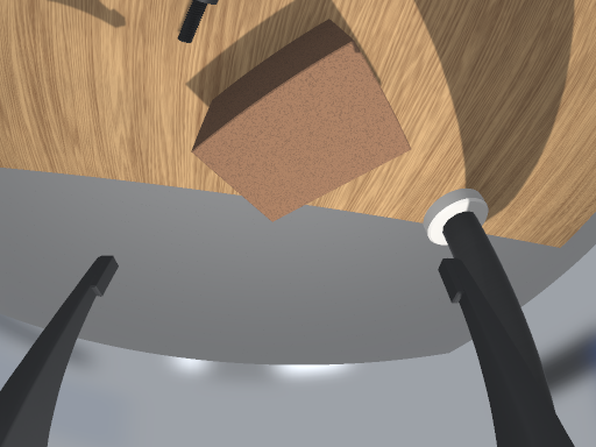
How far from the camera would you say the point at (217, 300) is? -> 238.7 centimeters
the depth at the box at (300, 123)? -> 16.0 centimeters
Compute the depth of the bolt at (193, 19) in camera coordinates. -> 15.7 centimeters
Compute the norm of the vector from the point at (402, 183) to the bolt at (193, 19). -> 25.6 centimeters
